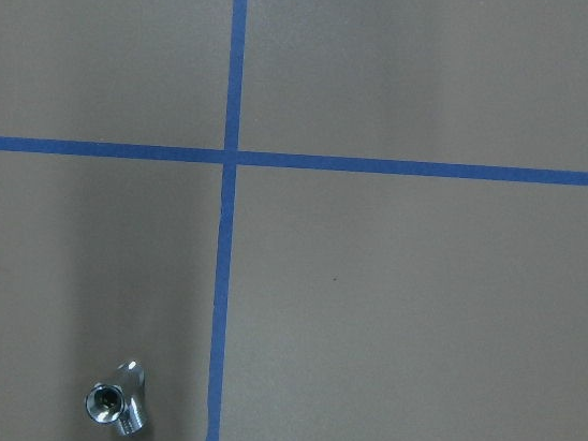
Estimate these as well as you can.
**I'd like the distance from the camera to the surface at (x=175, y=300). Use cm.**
36.1

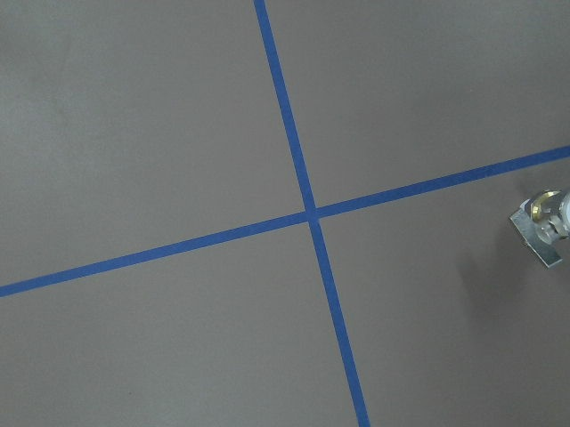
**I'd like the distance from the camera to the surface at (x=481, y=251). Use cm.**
37.3

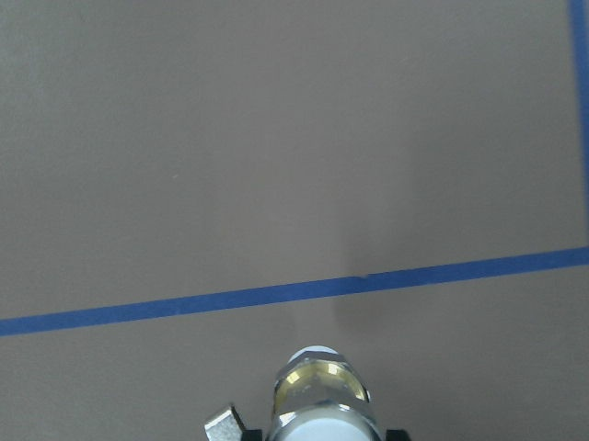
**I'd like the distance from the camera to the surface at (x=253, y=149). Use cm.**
24.7

